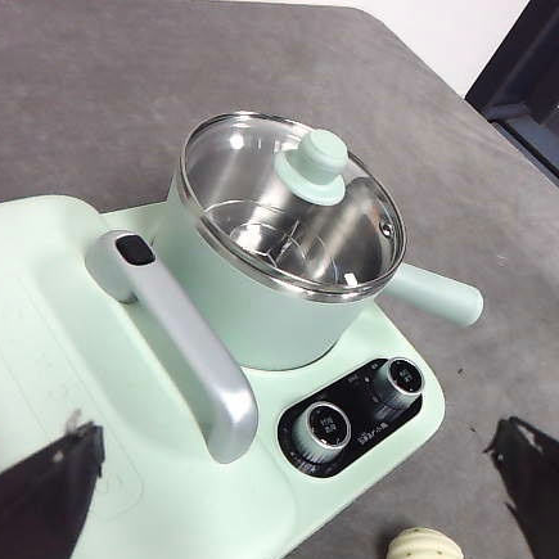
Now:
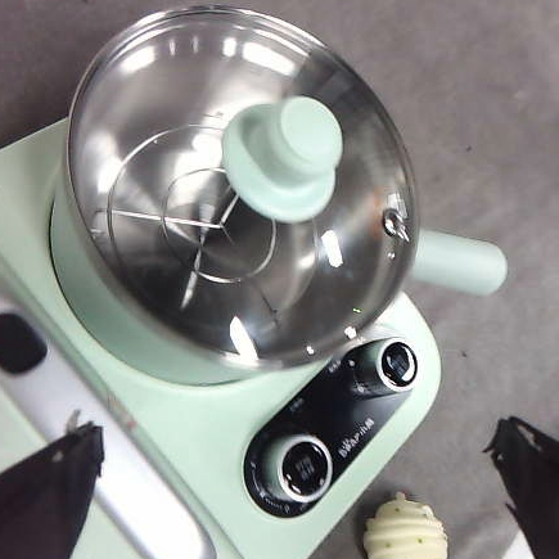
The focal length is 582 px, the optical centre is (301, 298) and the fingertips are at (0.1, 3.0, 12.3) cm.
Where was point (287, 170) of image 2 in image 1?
[315, 164]
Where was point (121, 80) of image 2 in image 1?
[211, 152]
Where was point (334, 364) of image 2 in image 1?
[352, 377]
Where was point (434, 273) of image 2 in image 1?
[417, 294]
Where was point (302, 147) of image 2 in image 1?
[323, 145]
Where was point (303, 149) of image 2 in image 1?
[324, 146]
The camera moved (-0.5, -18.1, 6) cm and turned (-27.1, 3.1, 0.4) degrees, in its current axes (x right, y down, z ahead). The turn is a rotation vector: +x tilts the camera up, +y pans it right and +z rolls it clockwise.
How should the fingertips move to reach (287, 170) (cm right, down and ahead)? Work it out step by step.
Match in image 1: (315, 164)
Lens distortion: small
Without the rotation = (315, 164) rotated by (27.1, -3.1, -0.4) degrees = (280, -192)
Parallax in y = -192 − 170 = -362 px
Pixels from centre = -192 − 298 = -490 px
Depth = (focal length × move down − pixels from centre × move ahead) / parallax = (582 × (-18.1) − (-490) × 6) / (-362) = (-10534.2 − (-2940)) / (-362) = -7594.2 / (-362) = 21.0 cm
Right of the camera = (x − centre x) × depth / focal length = (287 − 301) × 21.0 / 582 = -0.5 cm
Down from the camera = (y − centre y) × depth / focal length = (170 − 298) × 21.0 / 582 = -4.6 cm
From the fingertips = (right, down, depth) − fingertips = (-0.5, -4.6, 21.0) − (0.1, 3.0, 12.3) = (-0.6, -7.6, 8.7) cm
Between the fingers? no
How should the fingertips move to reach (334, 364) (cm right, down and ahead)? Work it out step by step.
Match in image 1: (352, 377)
Lens distortion: small
Without the rotation = (352, 377) rotated by (27.1, -3.1, -0.4) degrees = (321, 93)
Parallax in y = 93 − 364 = -271 px
Pixels from centre = 93 − 298 = -205 px
Depth = (focal length × move down − pixels from centre × move ahead) / parallax = (582 × (-18.1) − (-205) × 6) / (-271) = (-10534.2 − (-1230)) / (-271) = -9304.2 / (-271) = 34.3 cm
Right of the camera = (x − centre x) × depth / focal length = (334 − 301) × 34.3 / 582 = 1.9 cm
Down from the camera = (y − centre y) × depth / focal length = (364 − 298) × 34.3 / 582 = 3.9 cm
From the fingertips = (right, down, depth) − fingertips = (1.9, 3.9, 34.3) − (0.1, 3.0, 12.3) = (1.8, 0.9, 22.0) cm
Between the fingers? no
